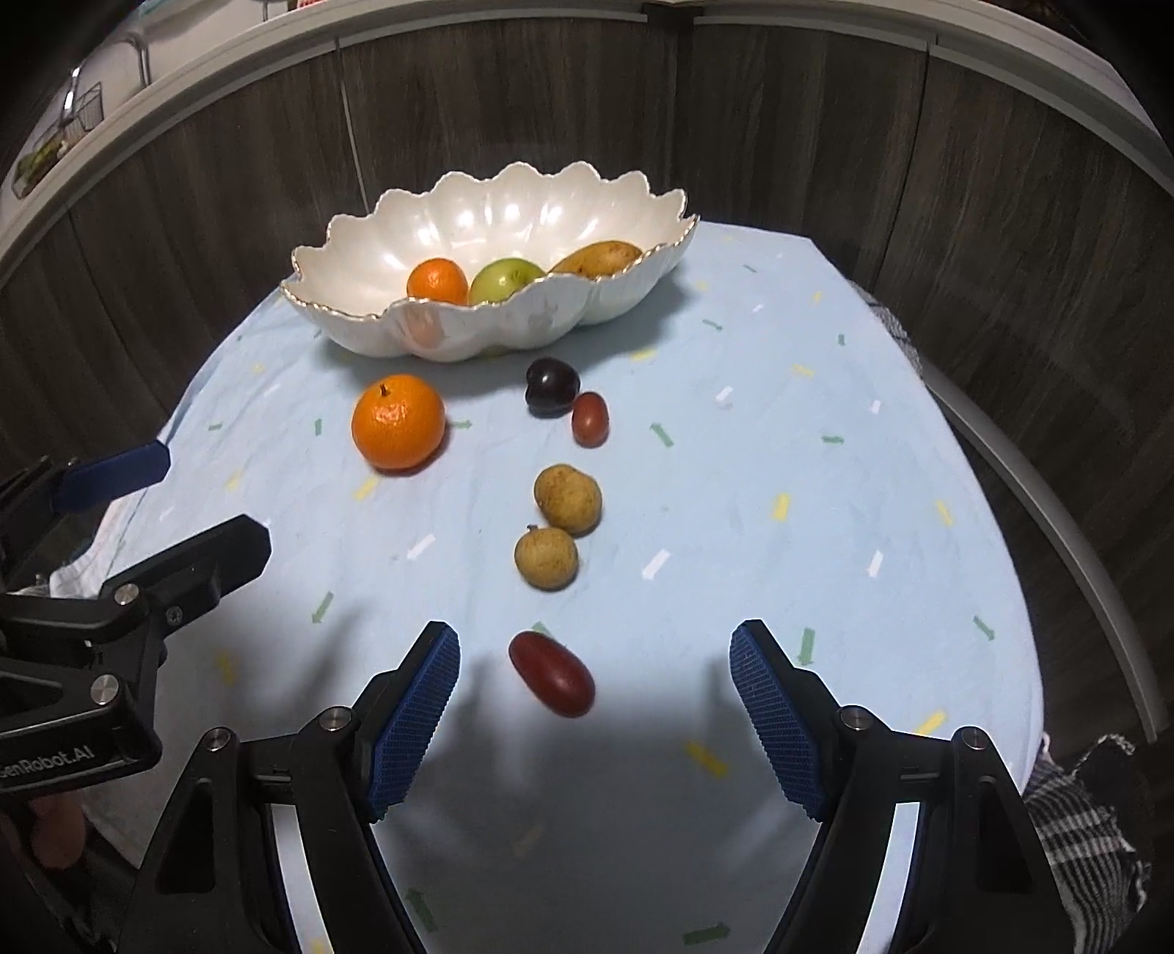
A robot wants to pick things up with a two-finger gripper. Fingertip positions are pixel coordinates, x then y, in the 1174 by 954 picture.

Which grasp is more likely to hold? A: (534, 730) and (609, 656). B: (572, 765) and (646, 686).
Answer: A

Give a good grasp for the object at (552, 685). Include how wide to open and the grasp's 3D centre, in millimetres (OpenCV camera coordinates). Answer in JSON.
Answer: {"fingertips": [[508, 715], [598, 636]], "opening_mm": 41, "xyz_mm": [-13, 56, 140]}

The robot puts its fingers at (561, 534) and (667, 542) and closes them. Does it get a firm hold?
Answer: No

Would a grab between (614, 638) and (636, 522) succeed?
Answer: No

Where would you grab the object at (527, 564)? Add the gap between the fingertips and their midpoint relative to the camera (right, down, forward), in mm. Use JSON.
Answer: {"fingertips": [[489, 578], [605, 553]], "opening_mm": 44, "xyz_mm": [-17, 22, 164]}

